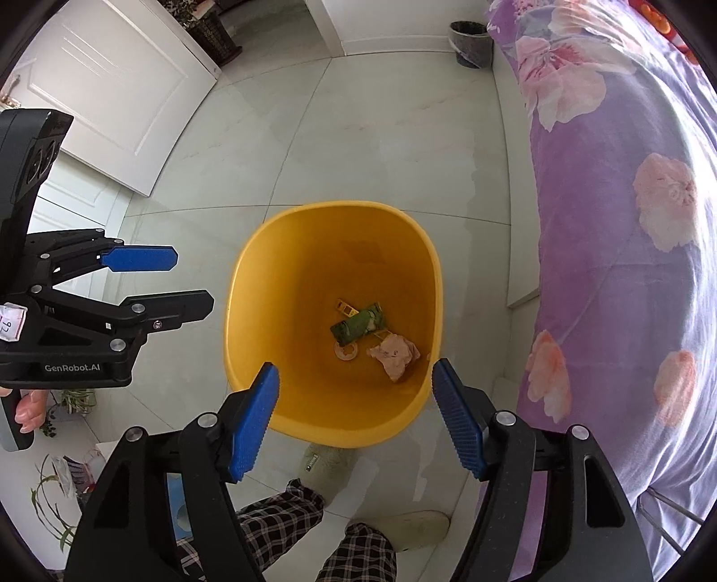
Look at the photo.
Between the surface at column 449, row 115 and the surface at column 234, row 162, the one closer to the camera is the surface at column 449, row 115.
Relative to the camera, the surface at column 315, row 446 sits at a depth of 0.553 m.
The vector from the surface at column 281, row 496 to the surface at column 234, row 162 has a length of 1.019 m.
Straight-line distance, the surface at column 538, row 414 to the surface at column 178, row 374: 0.938 m.
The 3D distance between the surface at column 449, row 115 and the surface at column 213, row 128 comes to 0.990 m.
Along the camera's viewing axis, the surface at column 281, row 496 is 0.448 m out.
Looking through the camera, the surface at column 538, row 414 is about 0.162 m away.
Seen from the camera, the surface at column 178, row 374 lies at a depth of 0.733 m.
